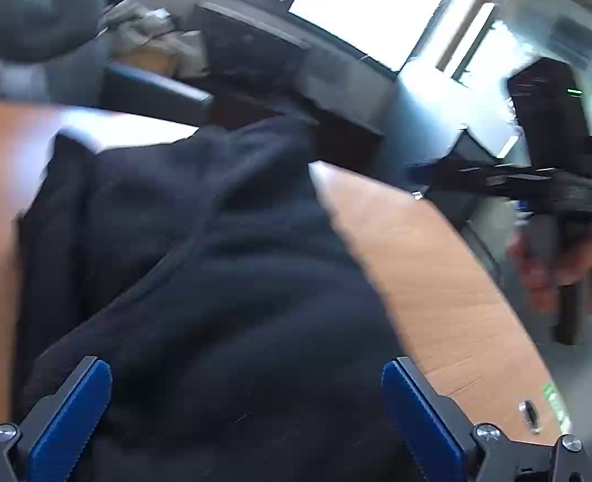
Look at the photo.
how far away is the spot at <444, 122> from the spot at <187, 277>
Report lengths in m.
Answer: Best guess: 2.05 metres.
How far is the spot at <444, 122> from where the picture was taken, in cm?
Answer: Roughly 185 centimetres.
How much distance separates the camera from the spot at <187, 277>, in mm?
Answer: I'd say 185 millimetres.
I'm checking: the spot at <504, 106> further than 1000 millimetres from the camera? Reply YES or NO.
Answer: YES.
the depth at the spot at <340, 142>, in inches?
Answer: Looks like 74 inches.
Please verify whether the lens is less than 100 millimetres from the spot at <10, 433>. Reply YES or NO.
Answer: YES.
